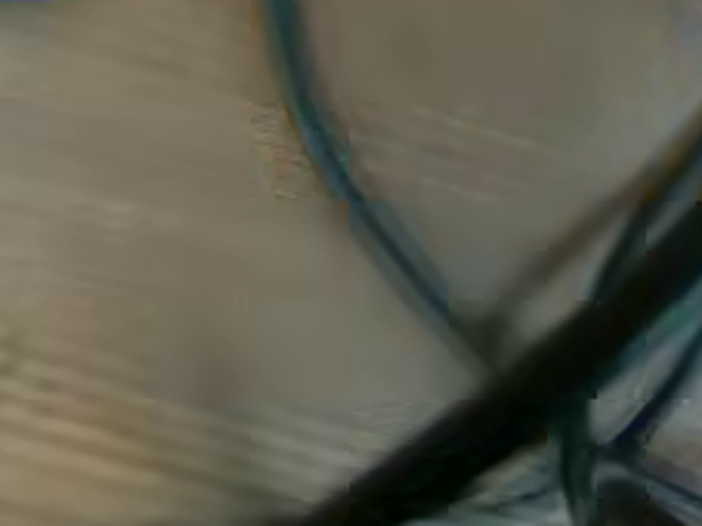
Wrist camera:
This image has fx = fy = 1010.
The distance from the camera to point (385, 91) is 20 centimeters.
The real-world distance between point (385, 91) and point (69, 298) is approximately 8 centimeters.
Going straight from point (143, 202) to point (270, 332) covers 4 centimeters.
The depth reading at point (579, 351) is 24 centimeters.
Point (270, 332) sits 21 centimeters from the camera.
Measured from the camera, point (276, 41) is 19 centimeters away.
